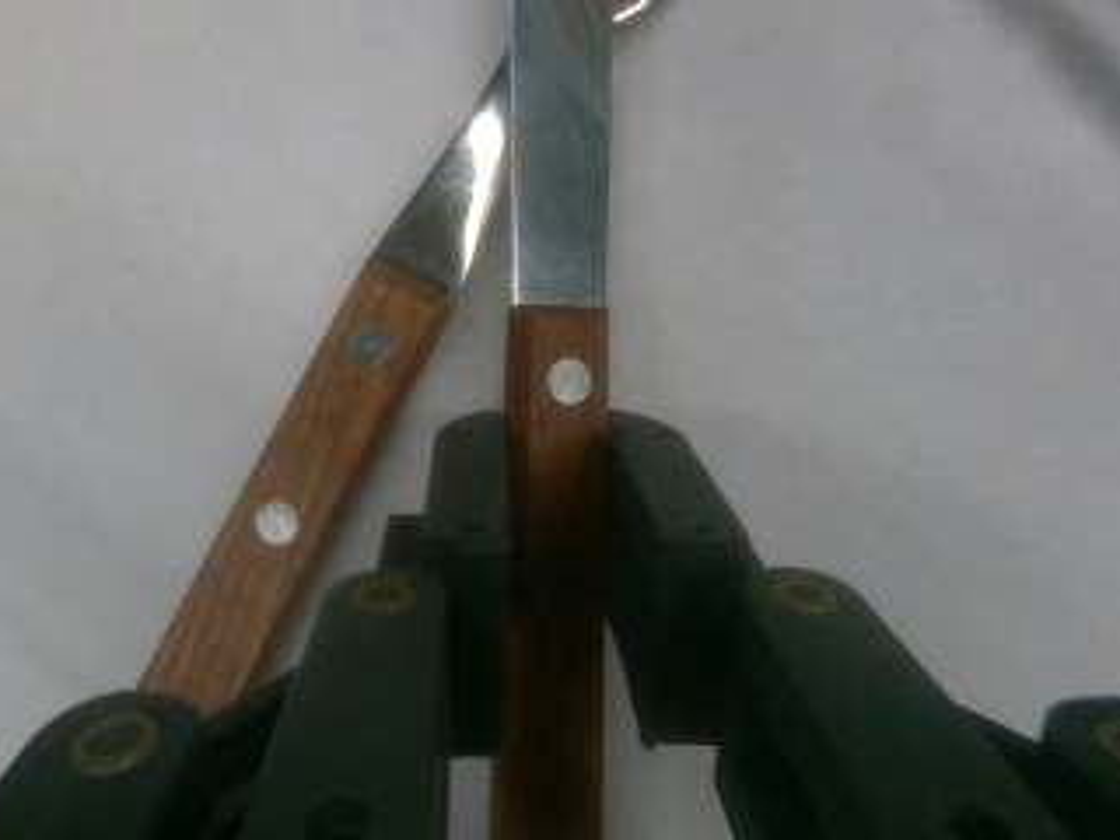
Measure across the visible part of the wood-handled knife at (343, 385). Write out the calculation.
Physical span ≈ 1.3 cm
Edges: (309, 367), (393, 412)
Span in the image = √((393 - 309)² + (412 - 367)²) = 95 px
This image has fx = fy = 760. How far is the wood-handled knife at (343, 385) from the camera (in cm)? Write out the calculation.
Depth = focal length · physical span / span in the image = 760 · 1.3 / 95 = 10.4 cm
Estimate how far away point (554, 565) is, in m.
0.085
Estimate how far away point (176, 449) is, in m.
0.117
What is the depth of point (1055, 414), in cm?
11.2
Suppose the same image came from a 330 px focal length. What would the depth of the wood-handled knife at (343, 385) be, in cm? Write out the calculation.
Depth = focal length · physical span / span in the image = 330 · 1.3 / 95 = 4.5 cm
